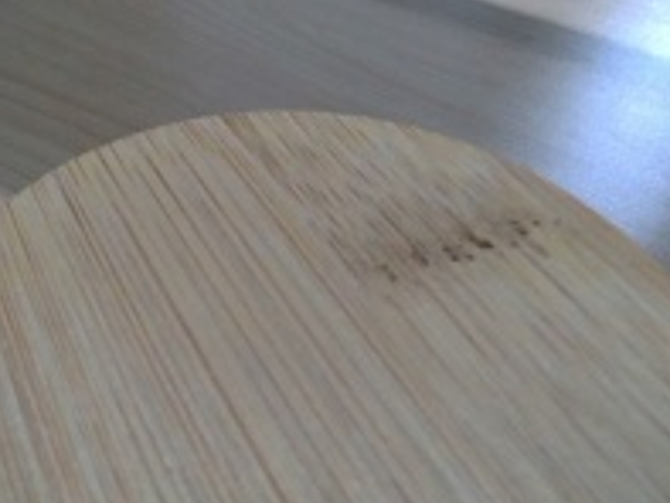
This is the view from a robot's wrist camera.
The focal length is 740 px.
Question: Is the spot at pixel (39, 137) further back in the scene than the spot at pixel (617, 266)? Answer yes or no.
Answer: yes

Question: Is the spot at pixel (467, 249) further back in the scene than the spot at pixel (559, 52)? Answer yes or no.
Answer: no

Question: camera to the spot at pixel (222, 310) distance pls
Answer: 0.075 m

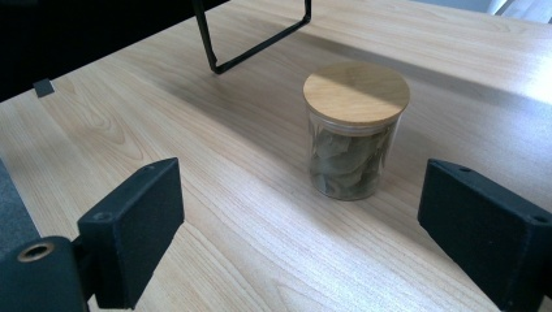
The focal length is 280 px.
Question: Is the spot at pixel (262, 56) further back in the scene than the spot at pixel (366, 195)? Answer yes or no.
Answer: yes

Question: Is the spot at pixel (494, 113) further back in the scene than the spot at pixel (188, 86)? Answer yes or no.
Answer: no

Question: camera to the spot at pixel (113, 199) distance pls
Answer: 0.069 m

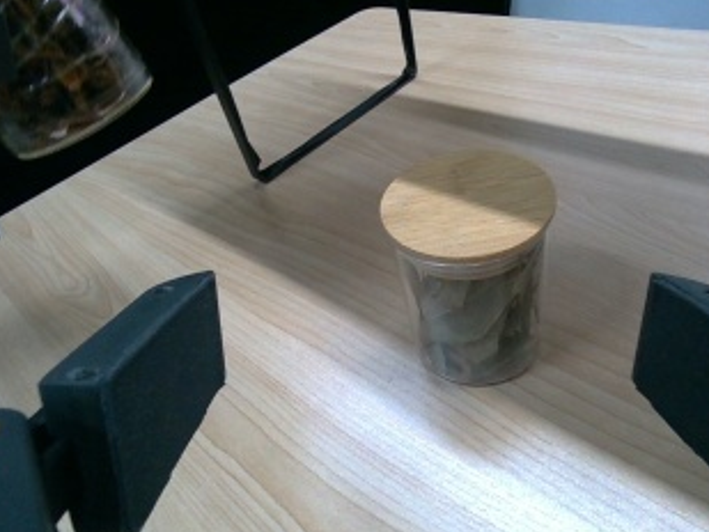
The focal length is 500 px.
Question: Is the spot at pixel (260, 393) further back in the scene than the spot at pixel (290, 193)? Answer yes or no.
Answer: no

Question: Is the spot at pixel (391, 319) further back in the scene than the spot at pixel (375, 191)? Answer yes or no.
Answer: no

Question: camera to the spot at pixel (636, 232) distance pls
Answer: 0.270 m

